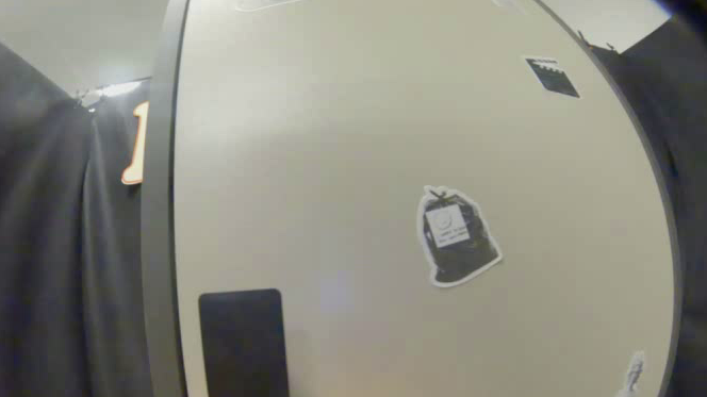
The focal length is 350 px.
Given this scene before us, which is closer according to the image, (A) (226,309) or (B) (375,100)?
(A) (226,309)

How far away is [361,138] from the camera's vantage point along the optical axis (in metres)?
0.204

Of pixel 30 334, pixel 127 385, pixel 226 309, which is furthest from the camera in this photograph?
pixel 127 385

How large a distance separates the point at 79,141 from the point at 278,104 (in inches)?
33.47

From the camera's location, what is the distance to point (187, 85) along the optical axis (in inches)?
8.00

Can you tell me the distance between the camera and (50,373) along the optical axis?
42.6 centimetres

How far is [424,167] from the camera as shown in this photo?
20.4cm

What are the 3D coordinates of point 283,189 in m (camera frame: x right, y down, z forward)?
(-0.037, -0.006, 0.183)

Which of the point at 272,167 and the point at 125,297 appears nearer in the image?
the point at 272,167

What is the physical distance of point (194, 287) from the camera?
0.500ft

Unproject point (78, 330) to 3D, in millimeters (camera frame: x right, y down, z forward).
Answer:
(-611, 311, 546)

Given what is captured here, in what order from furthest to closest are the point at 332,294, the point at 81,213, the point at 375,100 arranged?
1. the point at 81,213
2. the point at 375,100
3. the point at 332,294

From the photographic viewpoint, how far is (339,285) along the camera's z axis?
6.61 inches

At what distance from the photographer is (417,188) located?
19.7cm

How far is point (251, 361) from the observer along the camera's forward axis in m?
0.111

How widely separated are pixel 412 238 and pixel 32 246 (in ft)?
2.549

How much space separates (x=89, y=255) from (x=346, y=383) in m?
0.775

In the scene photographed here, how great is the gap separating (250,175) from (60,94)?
0.909 metres

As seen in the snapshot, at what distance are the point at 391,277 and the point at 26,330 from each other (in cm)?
74.6

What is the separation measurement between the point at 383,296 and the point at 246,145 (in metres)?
0.121

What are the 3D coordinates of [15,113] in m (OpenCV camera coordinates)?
(-0.718, -0.297, 0.493)

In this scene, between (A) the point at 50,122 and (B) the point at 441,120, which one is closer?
(B) the point at 441,120

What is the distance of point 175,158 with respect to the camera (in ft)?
0.590
